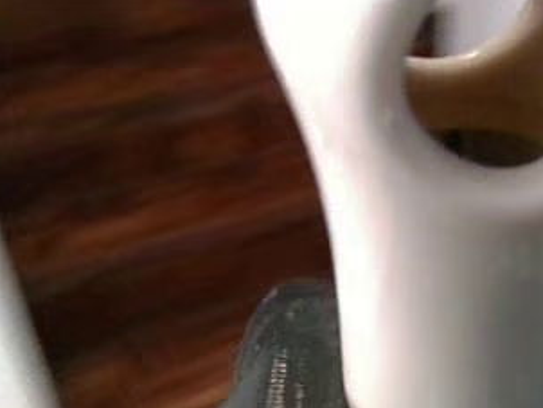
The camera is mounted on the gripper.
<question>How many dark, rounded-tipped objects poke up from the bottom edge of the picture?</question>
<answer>There is one, a dark grey rounded shape near the bottom middle.</answer>
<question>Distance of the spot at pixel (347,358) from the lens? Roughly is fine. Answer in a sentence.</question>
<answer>I'd say 6cm.</answer>
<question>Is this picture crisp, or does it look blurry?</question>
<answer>It looks blurry, with the dark reddish-brown surface smeared as if by motion.</answer>
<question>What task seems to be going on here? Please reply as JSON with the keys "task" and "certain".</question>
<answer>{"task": "unclear; the camera is very close to a smooth white object with a rounded opening, above a dark reddish-brown surface", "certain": false}</answer>
